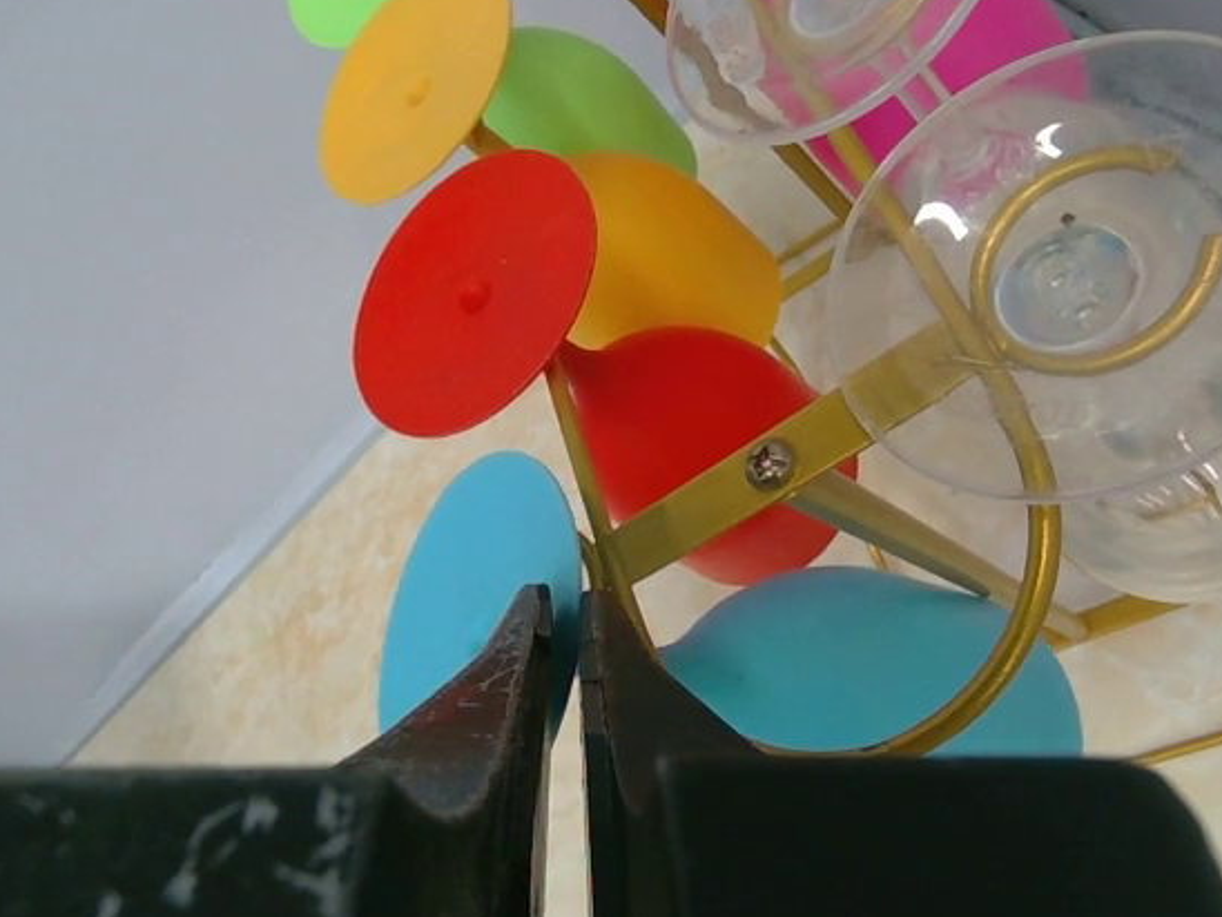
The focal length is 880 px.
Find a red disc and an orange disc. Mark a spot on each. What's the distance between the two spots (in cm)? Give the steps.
Red disc: pixel (478, 282), depth ≈ 20.8 cm
Orange disc: pixel (420, 72), depth ≈ 24.1 cm
Offset across the image ≈ 6.9 cm
Depth offset = 24.1 - 20.8 = 3.3 cm
Distance = sqrt(offset across the image^2 + depth offset^2) = sqrt(6.9^2 + 3.3^2) = 7.6 cm
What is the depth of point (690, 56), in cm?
17.3
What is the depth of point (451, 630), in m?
0.174
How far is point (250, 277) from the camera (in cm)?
63.0
